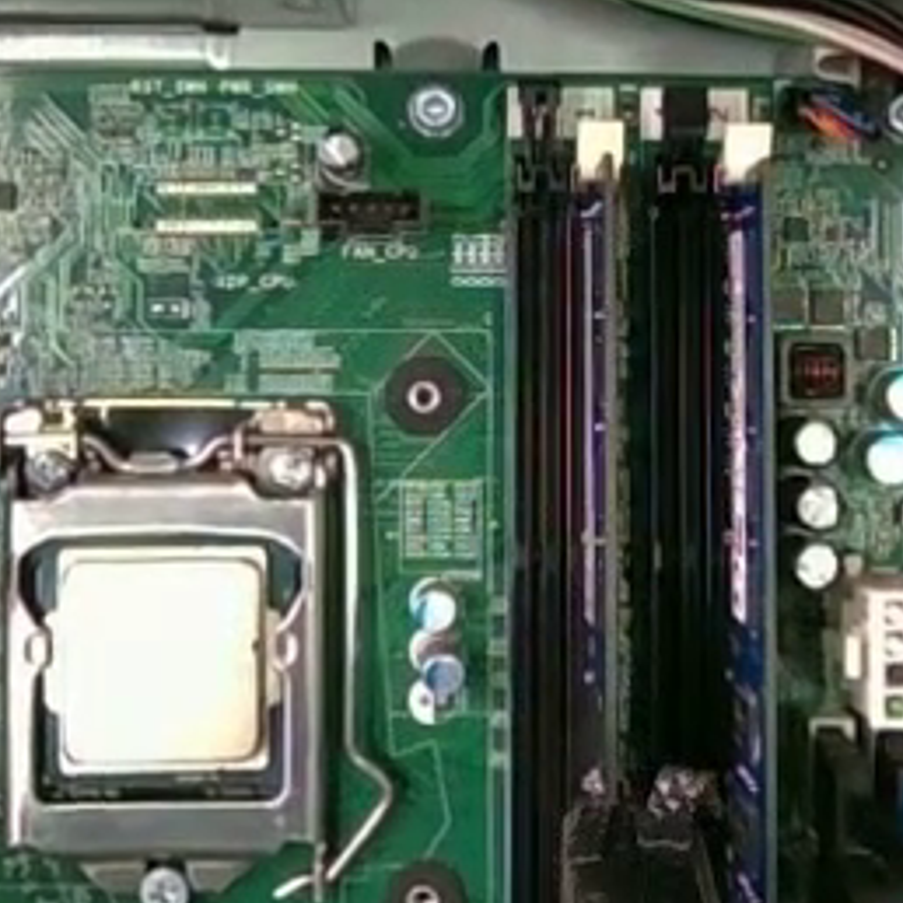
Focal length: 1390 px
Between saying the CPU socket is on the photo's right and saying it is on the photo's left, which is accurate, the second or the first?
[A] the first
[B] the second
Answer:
[B]
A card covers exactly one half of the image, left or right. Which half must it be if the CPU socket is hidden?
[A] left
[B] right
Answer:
[A]
